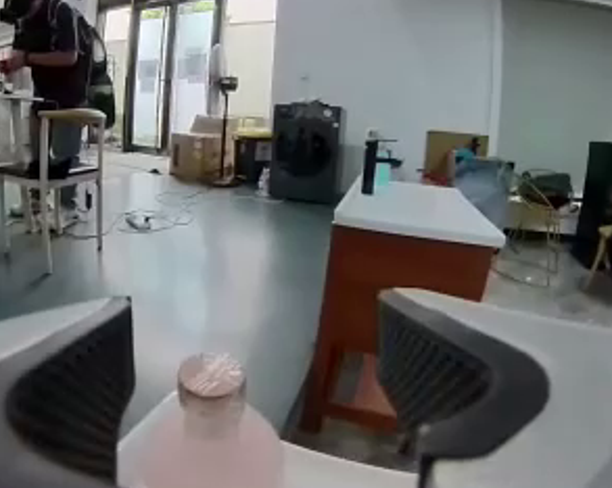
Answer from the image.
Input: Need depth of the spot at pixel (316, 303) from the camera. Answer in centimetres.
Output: 133 centimetres.
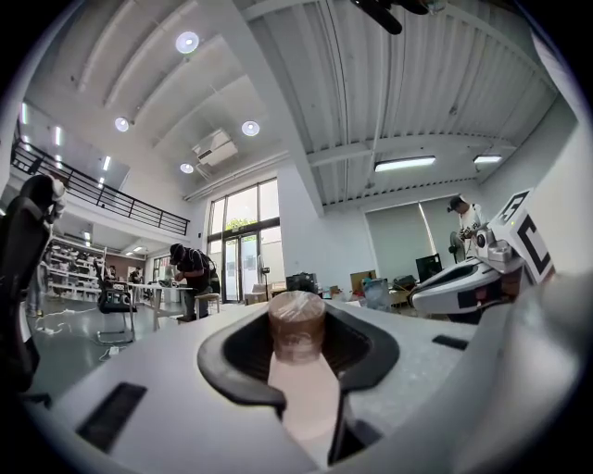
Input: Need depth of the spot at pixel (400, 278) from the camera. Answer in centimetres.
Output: 299 centimetres.
